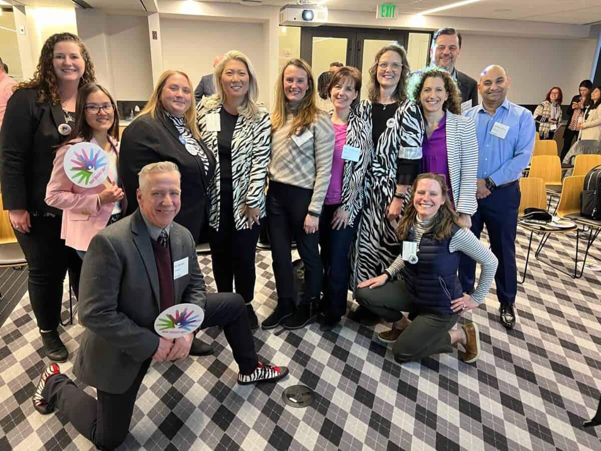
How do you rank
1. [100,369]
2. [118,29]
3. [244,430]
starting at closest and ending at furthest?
[100,369]
[244,430]
[118,29]

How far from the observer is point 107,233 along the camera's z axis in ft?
4.02

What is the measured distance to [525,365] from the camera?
2.08m

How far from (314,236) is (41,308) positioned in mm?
1497

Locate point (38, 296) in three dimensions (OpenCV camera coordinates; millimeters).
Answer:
(-1333, 364, 1878)

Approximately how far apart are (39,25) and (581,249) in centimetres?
765

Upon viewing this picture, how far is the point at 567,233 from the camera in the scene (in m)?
4.18

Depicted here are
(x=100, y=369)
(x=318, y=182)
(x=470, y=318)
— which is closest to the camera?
(x=100, y=369)

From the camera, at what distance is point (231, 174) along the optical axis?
1993mm

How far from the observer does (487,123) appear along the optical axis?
2.34 meters

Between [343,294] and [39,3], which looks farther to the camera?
[39,3]

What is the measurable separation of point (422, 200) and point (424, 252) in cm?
28

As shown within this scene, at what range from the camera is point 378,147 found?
2105mm

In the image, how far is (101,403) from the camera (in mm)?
1372

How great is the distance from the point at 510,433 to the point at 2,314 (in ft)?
9.80

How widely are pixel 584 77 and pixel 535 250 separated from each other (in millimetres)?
7971

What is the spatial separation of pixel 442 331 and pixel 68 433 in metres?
1.82

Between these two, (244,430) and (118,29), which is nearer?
(244,430)

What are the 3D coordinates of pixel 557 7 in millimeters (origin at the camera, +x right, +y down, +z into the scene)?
(4432, -3766, 6363)

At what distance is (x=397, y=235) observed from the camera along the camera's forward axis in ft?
6.91

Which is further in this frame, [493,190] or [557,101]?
[557,101]

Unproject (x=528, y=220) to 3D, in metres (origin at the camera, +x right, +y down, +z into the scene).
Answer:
(1.92, -0.04, 3.10)

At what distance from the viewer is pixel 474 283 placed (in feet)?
8.68
